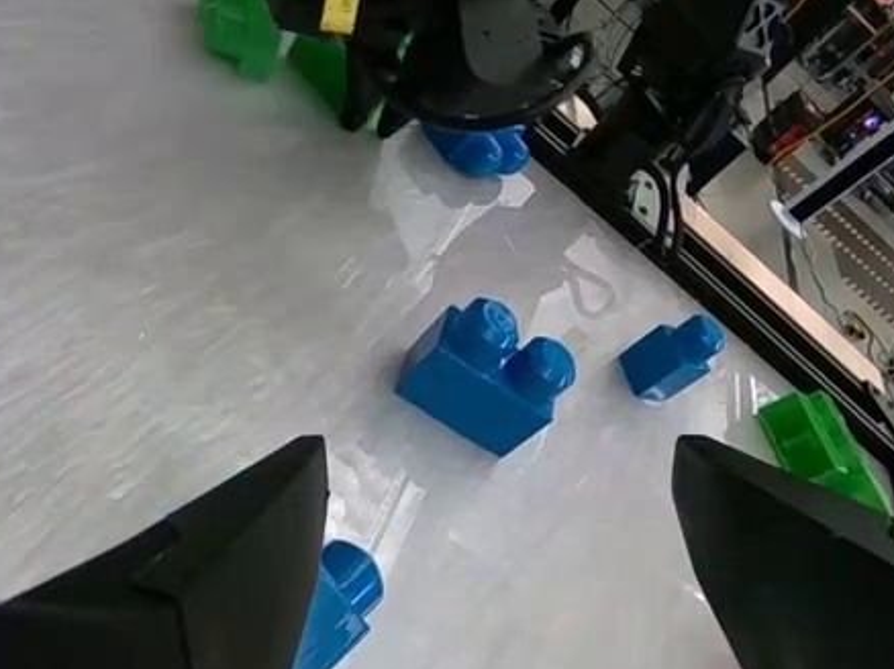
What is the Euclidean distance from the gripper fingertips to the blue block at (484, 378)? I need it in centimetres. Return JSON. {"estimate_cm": 17.8}
